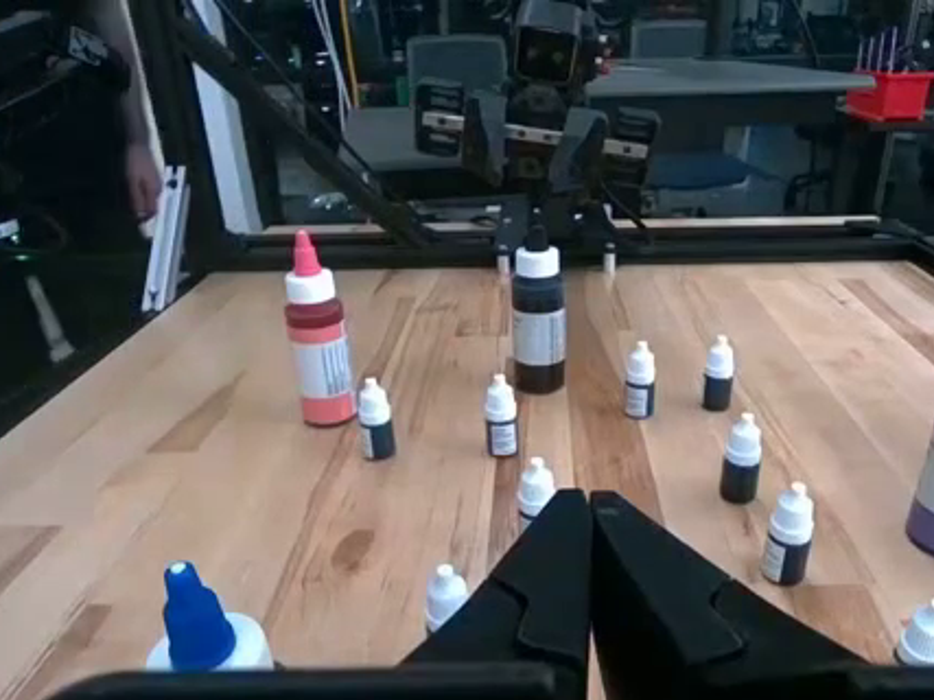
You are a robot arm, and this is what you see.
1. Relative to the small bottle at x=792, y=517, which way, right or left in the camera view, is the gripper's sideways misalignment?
left
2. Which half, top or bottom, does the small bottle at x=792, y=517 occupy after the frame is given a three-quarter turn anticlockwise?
bottom
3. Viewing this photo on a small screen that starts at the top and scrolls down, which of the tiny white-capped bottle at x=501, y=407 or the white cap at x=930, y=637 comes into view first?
the tiny white-capped bottle
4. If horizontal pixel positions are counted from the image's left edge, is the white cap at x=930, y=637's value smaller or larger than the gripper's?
larger
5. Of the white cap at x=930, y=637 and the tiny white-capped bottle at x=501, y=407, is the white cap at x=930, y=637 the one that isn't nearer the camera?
no
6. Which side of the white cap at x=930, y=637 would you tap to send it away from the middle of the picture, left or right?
left
